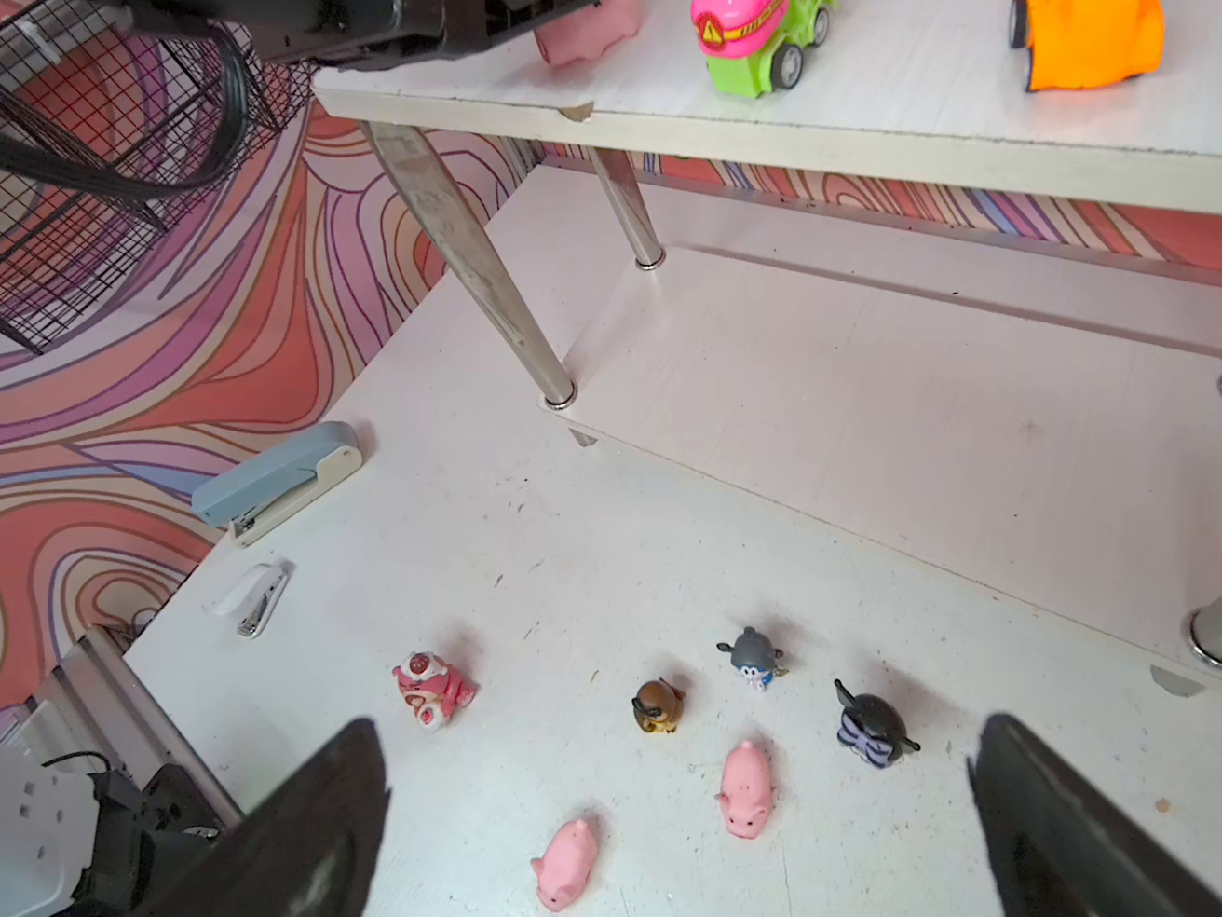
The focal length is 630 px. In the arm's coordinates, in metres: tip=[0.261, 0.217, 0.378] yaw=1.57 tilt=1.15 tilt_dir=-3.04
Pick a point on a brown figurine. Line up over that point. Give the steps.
Brown figurine: at (657, 705)
Where the gripper would land: (819, 885)
Gap right in the picture ≈ -0.093 m
Gap up in the picture ≈ 0.090 m
Picture right, in the arm's axes = (cos(yaw), sin(yaw)) = (cos(1.57), sin(1.57)) = (0.001, 1.000)
Picture up, in the arm's axes = (-sin(yaw), cos(yaw)) = (-1.000, 0.001)
Move = gap right × picture right + gap up × picture up = -0.093 × (0.001, 1.000) + 0.090 × (-1.000, 0.001) = (-0.090, -0.093) m
Goal = tip + move = (0.261, 0.217) + (-0.090, -0.093) = (0.171, 0.124) m
Length of the move = √((-0.090)² + (-0.093)²) = 0.129 m
Lined up already (within 0.02 m)? 0.129 ≥ 0.02, so no
